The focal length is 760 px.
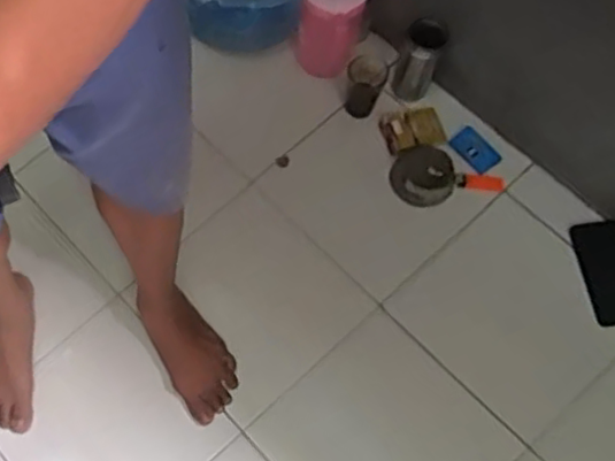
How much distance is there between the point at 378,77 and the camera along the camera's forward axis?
1265 mm

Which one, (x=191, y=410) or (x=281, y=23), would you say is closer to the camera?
(x=191, y=410)

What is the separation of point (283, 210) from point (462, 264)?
0.952ft

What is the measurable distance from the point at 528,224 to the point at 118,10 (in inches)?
40.18

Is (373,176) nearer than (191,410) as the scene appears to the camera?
No

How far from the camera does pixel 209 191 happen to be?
1.265 meters

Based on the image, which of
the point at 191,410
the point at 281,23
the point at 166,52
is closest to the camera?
the point at 166,52

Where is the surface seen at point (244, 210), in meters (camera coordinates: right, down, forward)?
(-0.107, -0.032, 1.261)

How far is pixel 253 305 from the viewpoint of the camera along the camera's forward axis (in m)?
1.227

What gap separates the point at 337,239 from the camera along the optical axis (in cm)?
122.6

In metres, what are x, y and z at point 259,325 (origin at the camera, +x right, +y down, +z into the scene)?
(-0.079, 0.154, 1.216)

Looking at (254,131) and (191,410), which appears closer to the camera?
(191,410)

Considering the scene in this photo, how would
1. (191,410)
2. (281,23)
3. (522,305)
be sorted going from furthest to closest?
1. (281,23)
2. (522,305)
3. (191,410)

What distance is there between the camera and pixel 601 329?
1186 mm

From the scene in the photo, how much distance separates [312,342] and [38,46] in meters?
0.932

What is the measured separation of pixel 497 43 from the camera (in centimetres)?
119.3

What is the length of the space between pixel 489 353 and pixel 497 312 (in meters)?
0.069

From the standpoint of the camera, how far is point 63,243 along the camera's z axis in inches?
46.51

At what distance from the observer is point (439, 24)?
4.078ft

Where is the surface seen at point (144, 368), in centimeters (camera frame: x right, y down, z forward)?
(-24.8, 21.0, 112.3)

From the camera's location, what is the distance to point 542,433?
1112 mm

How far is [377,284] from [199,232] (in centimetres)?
30.2

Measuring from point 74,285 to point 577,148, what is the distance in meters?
0.796
